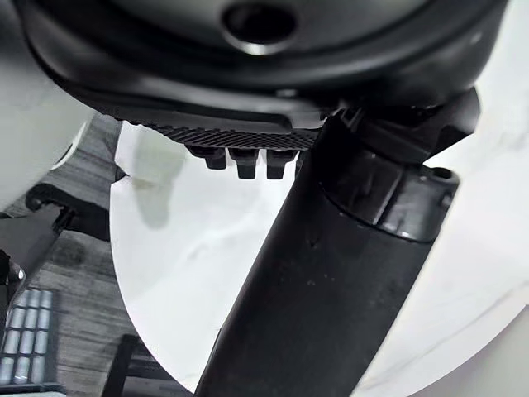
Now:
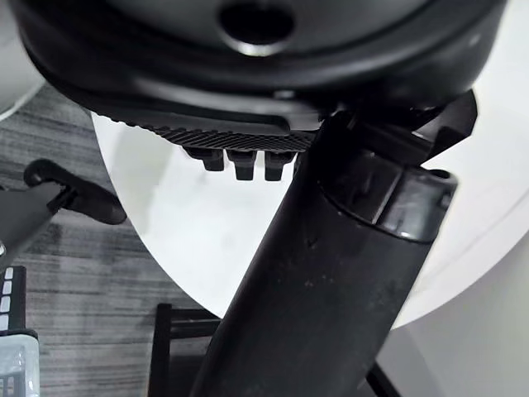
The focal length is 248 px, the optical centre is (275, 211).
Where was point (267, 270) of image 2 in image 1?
on the gripper
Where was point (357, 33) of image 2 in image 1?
on the gripper
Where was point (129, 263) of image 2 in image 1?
[106, 288]
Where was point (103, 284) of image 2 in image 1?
[76, 304]
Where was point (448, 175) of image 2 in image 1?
on the gripper
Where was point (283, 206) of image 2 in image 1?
on the gripper
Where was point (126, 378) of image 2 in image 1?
out of view
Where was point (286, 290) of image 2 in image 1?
on the gripper
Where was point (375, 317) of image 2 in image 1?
on the gripper
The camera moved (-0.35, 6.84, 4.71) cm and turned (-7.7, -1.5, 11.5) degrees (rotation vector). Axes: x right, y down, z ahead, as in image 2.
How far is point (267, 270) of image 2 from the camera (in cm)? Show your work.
Match in image 1: it moves with the camera, so can't triangulate
Depth ≈ 6.2 cm
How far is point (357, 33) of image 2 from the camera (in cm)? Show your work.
Match in image 1: it moves with the camera, so can't triangulate
Depth ≈ 3.8 cm
